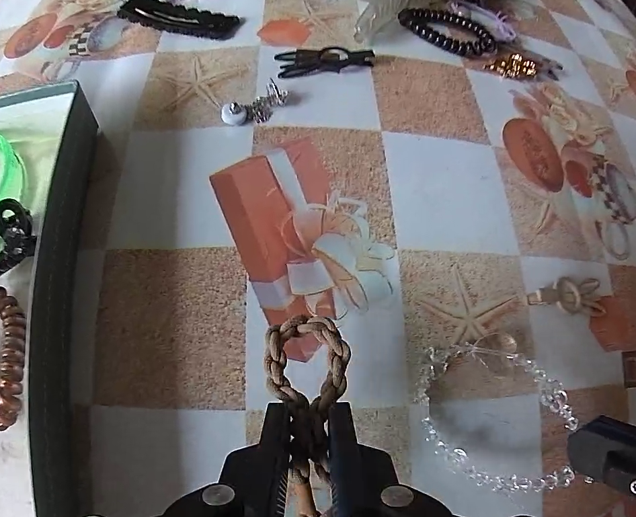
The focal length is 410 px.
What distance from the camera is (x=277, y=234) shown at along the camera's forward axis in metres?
0.174

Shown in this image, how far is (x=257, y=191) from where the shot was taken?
0.595 ft

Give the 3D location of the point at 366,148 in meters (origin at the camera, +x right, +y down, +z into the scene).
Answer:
(0.024, -0.054, 0.197)

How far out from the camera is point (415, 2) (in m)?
0.243

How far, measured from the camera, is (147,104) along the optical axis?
0.196 m

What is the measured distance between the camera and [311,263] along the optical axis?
171 millimetres

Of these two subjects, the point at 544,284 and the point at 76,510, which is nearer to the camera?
the point at 76,510

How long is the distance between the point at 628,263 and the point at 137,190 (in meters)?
0.267

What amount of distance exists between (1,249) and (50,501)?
0.116 m

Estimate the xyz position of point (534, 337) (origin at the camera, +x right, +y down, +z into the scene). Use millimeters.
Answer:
(100, 34, 169)

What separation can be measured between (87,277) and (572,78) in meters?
0.342

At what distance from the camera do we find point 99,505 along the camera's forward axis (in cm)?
12.2

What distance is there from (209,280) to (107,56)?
6.59 inches

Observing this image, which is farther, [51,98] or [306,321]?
[51,98]

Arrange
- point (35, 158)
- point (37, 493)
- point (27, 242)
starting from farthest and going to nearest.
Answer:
1. point (35, 158)
2. point (27, 242)
3. point (37, 493)

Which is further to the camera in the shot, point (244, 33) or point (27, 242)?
point (244, 33)

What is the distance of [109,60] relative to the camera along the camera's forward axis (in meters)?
0.209

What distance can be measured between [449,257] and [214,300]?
0.103 m

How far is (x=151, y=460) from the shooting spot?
13.3 cm

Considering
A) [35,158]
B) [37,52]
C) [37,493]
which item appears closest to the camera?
[37,493]

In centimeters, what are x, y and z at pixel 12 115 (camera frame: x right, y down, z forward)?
(-15.2, -7.8, 15.9)

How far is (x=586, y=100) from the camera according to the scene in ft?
0.809
